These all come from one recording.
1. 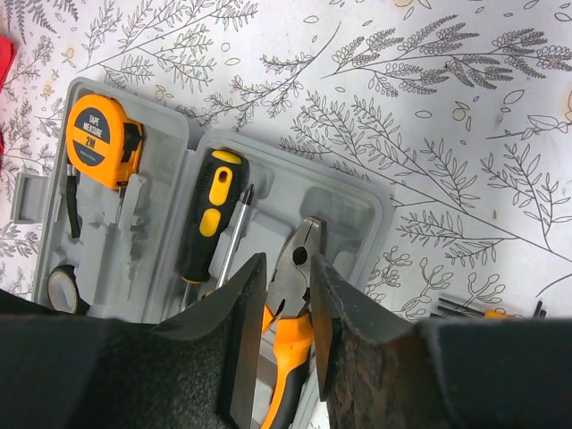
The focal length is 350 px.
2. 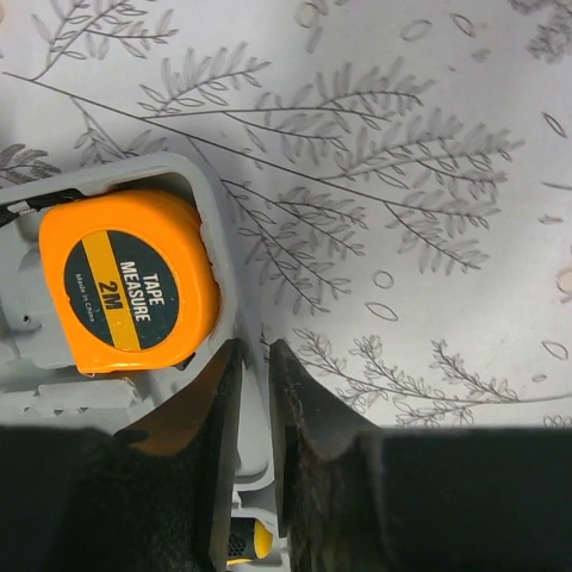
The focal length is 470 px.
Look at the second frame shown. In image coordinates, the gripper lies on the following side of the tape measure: right.
